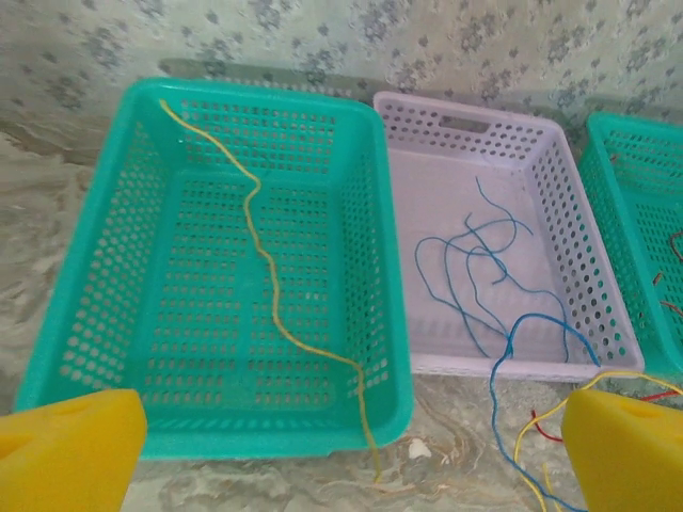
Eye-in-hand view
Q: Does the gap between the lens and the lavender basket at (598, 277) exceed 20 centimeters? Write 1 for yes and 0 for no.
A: 1
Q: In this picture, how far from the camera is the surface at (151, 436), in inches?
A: 10 inches
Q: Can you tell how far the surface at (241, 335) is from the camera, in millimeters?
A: 410 millimeters
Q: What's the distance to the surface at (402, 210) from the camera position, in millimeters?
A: 526 millimeters
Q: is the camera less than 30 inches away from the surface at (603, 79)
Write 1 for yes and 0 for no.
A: 1
